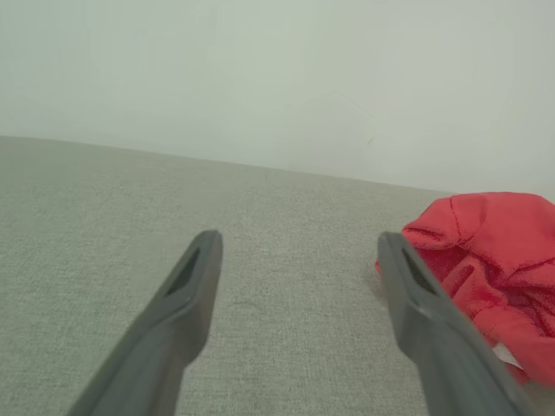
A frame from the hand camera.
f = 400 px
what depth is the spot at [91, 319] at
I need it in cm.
23.1 cm.
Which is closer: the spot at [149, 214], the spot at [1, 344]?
The spot at [1, 344].
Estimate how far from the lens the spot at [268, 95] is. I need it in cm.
59.6 cm.
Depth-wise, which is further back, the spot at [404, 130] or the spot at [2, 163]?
The spot at [404, 130].
